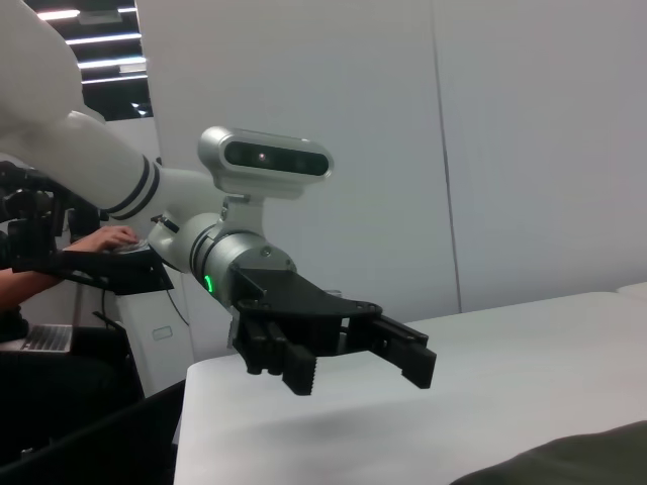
From the surface at <165, 52> to the surface at <198, 305> it is 357 mm.
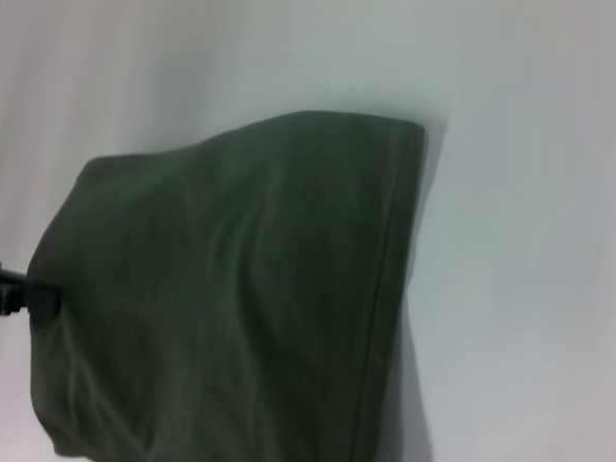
From the surface at <280, 452> to the surface at <534, 215> it is 169 mm.
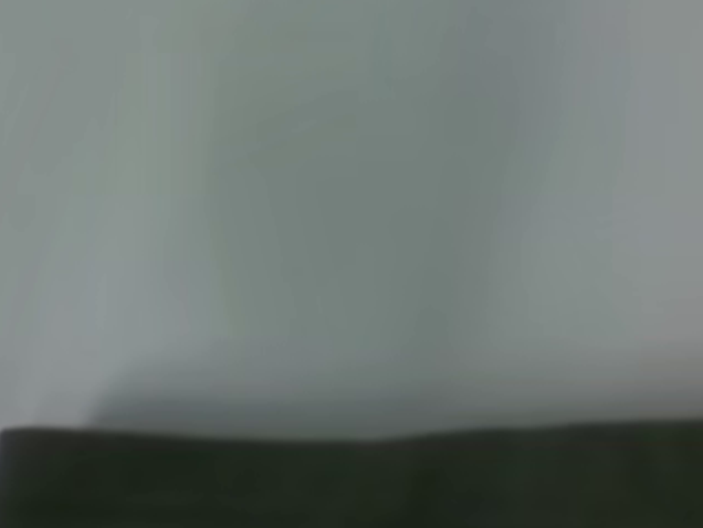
From the surface at <233, 23> to the surface at <383, 336> it is 110 mm.
